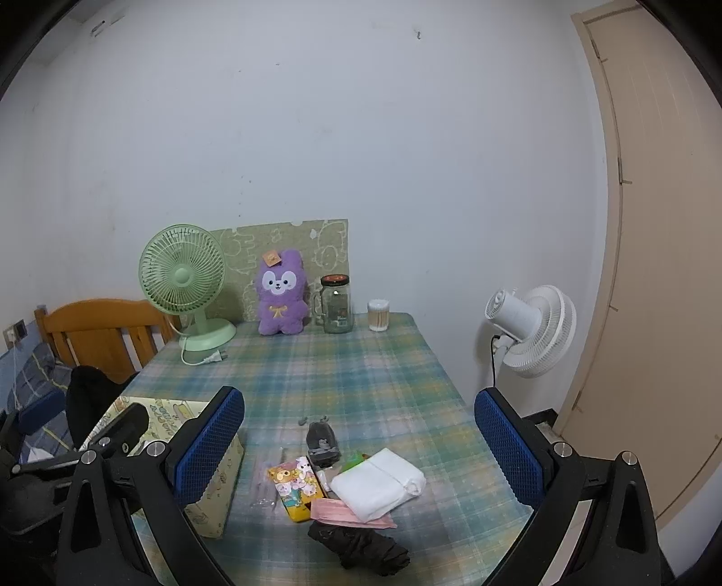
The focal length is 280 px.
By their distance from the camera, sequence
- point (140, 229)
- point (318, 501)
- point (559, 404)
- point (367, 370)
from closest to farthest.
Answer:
point (318, 501) → point (367, 370) → point (140, 229) → point (559, 404)

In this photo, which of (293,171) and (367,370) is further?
(293,171)

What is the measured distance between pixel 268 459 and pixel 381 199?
0.671 meters

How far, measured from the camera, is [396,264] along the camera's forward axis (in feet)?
2.608

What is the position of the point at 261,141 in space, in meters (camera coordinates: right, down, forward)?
(-0.265, -0.460, 0.623)

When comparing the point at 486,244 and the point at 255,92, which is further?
the point at 486,244

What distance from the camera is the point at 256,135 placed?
0.614 metres

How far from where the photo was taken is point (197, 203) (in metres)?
0.660

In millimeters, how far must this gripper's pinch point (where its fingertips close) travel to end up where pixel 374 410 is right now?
342

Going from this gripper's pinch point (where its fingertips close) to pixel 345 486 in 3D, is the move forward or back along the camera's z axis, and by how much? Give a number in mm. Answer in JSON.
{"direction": "forward", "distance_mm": 136}

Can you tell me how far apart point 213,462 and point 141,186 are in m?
0.928

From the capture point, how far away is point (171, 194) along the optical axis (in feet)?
2.082

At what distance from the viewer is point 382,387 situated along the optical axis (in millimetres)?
505

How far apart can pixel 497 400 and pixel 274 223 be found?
73.9 centimetres

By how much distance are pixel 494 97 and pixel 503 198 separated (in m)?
0.351

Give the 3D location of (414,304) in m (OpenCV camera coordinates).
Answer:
(0.173, -0.019, 0.845)

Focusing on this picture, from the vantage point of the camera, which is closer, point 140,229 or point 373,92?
point 373,92

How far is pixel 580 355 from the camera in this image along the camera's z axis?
103.0 centimetres

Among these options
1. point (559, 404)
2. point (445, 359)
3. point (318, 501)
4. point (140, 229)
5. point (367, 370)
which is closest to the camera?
point (318, 501)

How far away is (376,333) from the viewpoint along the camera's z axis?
2.345ft

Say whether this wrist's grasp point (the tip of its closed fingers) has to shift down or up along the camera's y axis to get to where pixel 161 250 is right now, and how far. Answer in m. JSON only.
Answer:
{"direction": "up", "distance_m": 0.169}

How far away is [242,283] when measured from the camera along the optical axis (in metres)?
0.767

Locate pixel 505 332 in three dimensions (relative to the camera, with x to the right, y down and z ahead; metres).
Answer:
(0.426, 0.063, 0.726)

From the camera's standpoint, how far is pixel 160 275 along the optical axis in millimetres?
511

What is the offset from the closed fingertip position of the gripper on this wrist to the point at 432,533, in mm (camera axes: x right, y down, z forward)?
(83, 215, 102)

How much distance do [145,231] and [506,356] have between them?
3.884ft

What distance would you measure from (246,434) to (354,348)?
1.071 feet
